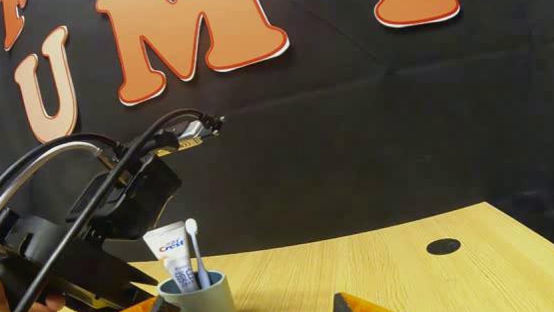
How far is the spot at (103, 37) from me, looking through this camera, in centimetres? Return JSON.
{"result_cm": 53.6}
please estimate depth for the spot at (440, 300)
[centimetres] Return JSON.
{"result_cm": 27.3}
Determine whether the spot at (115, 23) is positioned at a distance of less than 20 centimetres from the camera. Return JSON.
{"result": false}
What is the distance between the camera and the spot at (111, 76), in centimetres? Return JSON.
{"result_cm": 55.2}
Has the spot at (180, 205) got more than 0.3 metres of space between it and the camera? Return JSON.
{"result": true}
